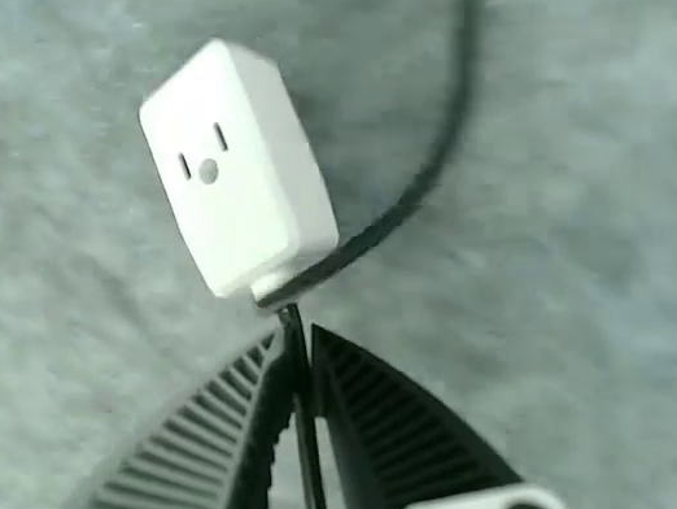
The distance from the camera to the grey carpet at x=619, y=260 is 0.149m.
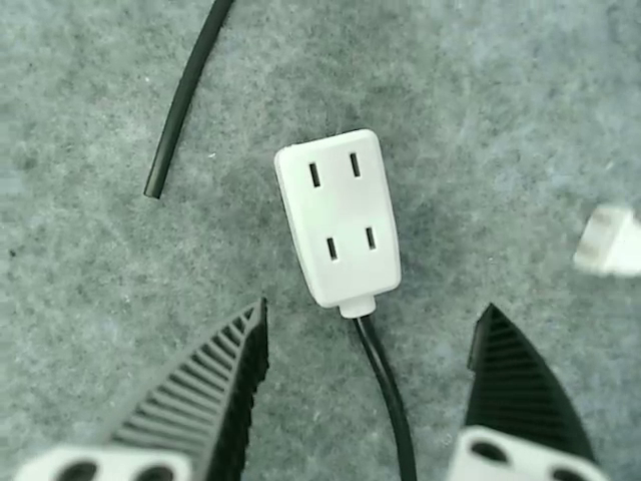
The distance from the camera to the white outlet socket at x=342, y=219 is 0.130m.
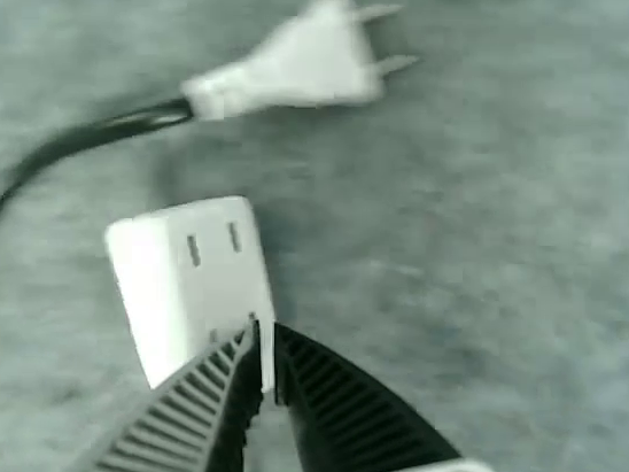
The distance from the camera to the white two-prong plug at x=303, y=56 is 0.123m.
